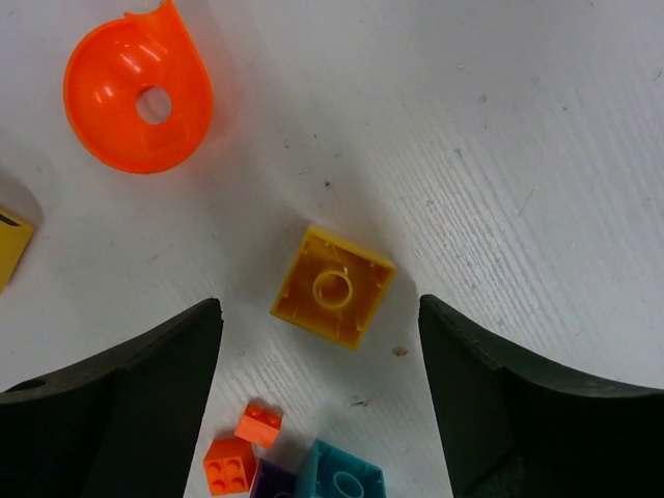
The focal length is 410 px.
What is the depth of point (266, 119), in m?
0.145
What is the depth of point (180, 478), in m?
0.108
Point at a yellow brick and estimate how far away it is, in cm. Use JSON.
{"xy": [337, 282], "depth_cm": 13.7}
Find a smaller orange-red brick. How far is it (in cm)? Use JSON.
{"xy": [229, 462], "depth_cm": 15.6}
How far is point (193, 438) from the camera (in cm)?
11.8
